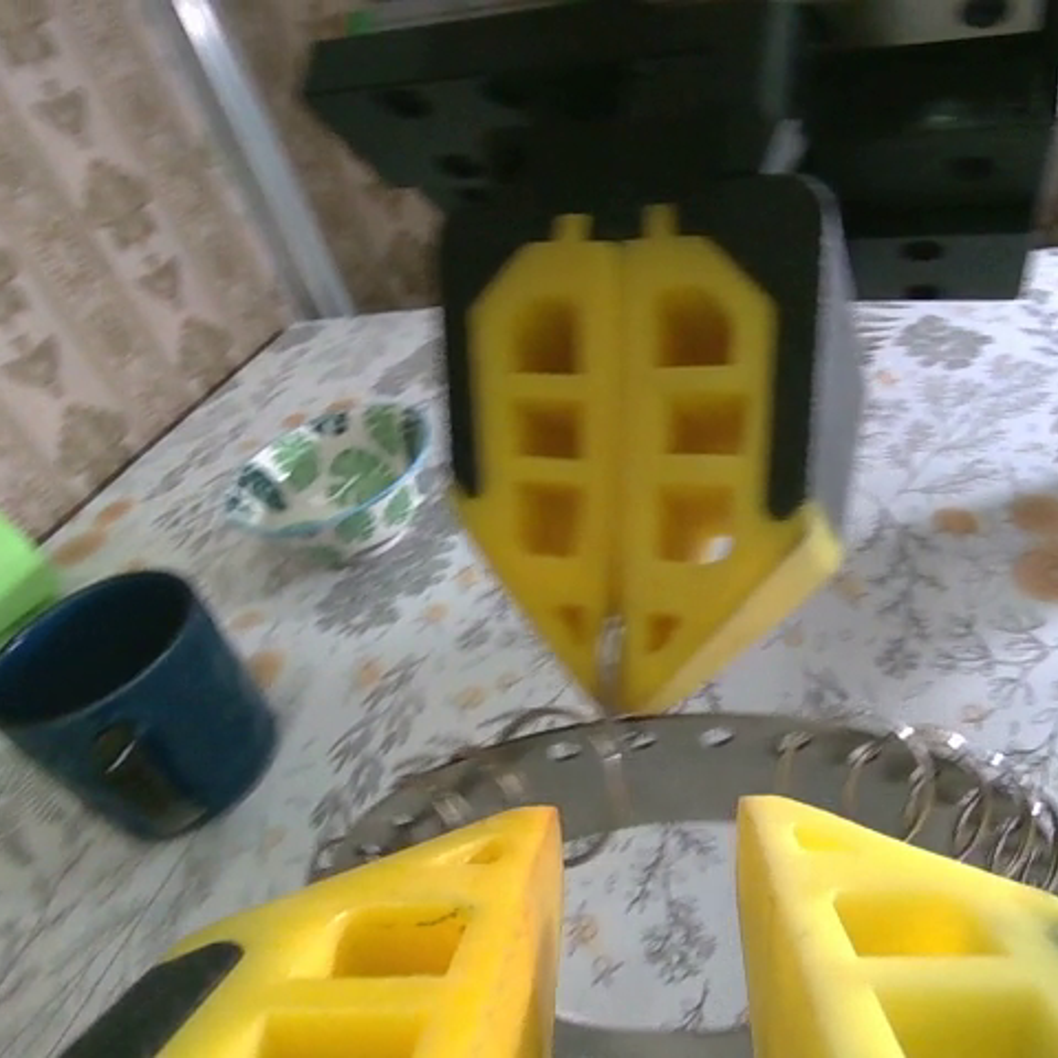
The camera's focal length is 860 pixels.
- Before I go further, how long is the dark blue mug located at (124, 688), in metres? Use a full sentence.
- The longest side of the dark blue mug located at (124, 688) is approximately 0.117 m.
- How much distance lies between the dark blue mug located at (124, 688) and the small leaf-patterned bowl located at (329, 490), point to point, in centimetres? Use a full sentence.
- The dark blue mug located at (124, 688) and the small leaf-patterned bowl located at (329, 490) are 23.2 cm apart.
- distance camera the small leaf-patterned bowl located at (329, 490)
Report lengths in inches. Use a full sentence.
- The range from the camera to the small leaf-patterned bowl located at (329, 490) is 21.0 in.
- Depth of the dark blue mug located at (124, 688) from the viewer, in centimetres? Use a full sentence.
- The dark blue mug located at (124, 688) sits 31.8 cm from the camera.
